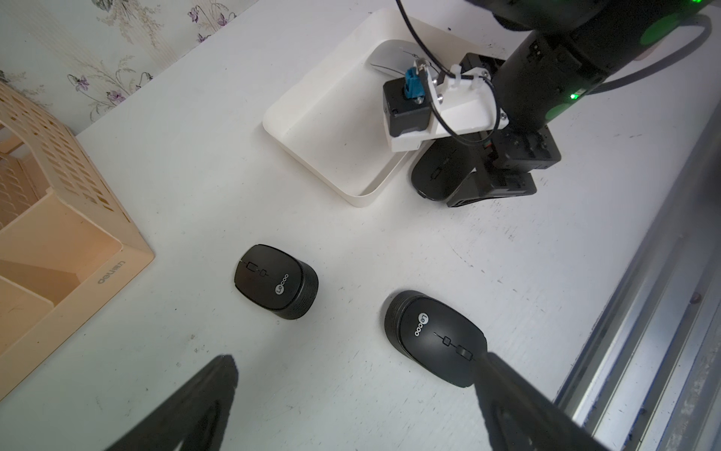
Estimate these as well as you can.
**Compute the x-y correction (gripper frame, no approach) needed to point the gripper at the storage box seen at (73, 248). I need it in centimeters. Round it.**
33 cm to the left; 7 cm down

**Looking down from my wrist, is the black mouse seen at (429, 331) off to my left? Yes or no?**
no

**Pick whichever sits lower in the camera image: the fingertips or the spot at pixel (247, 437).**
the spot at pixel (247, 437)

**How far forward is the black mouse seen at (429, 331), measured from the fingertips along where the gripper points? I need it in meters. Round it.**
0.10 m

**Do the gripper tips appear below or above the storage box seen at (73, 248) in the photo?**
below

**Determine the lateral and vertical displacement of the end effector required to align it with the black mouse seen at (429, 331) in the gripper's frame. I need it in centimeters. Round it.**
7 cm to the right; 10 cm down

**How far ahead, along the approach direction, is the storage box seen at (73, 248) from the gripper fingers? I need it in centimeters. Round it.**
19 cm

